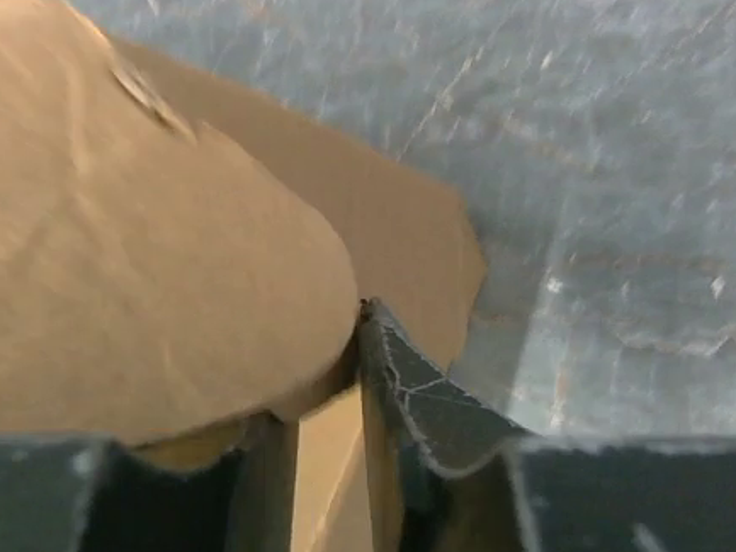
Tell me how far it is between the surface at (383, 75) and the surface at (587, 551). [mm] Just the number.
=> 315
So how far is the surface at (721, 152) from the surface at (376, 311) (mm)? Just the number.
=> 192
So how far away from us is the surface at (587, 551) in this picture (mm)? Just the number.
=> 32
